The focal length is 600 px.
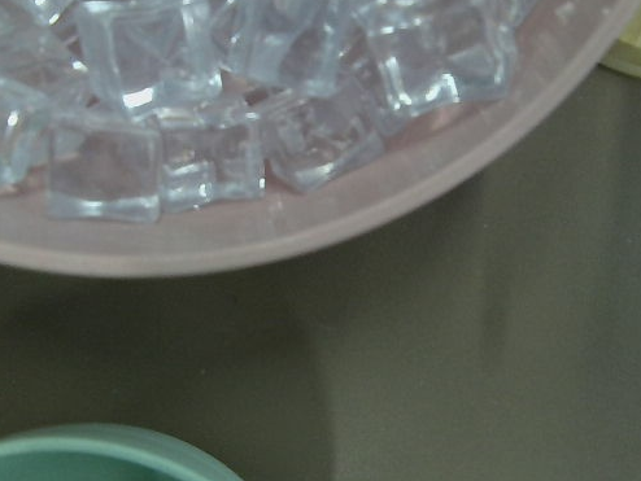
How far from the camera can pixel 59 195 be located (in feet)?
0.397

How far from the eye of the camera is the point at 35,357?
0.197 metres

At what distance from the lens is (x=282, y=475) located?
20.4cm

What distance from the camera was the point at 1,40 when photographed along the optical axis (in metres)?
0.134

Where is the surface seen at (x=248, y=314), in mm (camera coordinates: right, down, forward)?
(-24, 24, 200)

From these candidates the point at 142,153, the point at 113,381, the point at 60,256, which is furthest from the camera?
the point at 113,381

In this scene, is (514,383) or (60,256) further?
(514,383)

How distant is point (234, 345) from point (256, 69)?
10.0cm

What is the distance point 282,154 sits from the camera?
131 mm

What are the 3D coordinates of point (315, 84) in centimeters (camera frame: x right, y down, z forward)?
(-0.1, -3.4, 13.0)

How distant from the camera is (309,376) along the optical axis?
202 mm

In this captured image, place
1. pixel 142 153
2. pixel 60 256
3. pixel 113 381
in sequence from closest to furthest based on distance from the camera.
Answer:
pixel 60 256
pixel 142 153
pixel 113 381

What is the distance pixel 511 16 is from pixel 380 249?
0.312 feet

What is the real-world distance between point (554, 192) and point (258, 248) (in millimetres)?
135

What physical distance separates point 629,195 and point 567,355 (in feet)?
0.190

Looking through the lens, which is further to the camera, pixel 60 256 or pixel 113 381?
pixel 113 381

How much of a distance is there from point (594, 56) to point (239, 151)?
0.072 metres

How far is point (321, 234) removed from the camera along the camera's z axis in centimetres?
10.1

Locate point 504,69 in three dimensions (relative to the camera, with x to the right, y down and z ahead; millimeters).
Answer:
(35, -33, 114)

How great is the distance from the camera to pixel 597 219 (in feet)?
0.665

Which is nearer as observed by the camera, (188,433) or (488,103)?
(488,103)

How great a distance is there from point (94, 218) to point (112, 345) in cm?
9.1

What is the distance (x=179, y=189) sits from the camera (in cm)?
12.8
